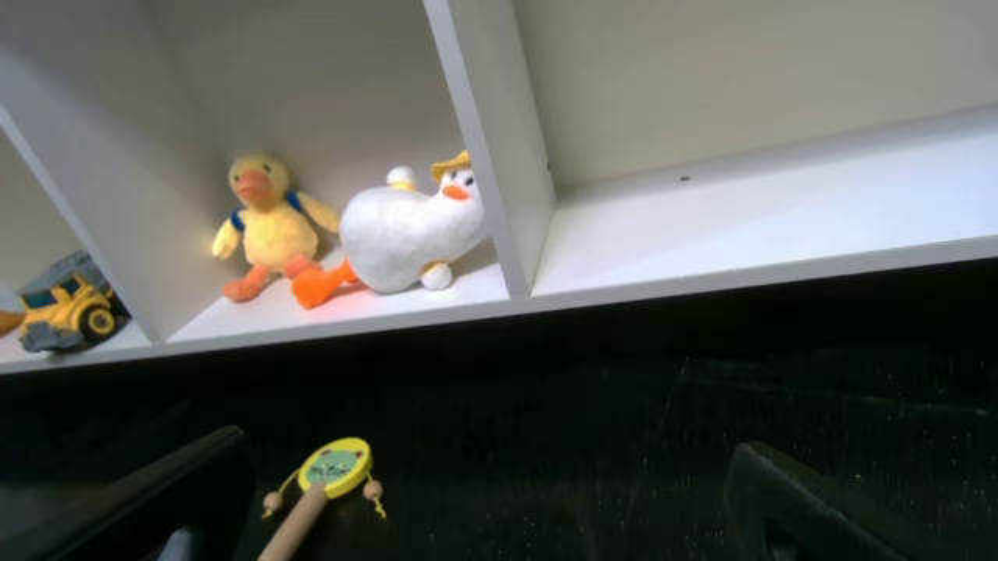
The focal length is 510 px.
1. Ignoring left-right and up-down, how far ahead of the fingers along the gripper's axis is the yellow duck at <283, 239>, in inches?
Roughly 10.7 in
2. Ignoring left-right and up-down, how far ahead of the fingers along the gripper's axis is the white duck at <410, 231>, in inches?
Roughly 8.0 in
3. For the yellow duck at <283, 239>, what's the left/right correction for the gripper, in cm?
Left 18.6 cm
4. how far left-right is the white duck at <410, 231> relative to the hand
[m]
Left 0.067 m
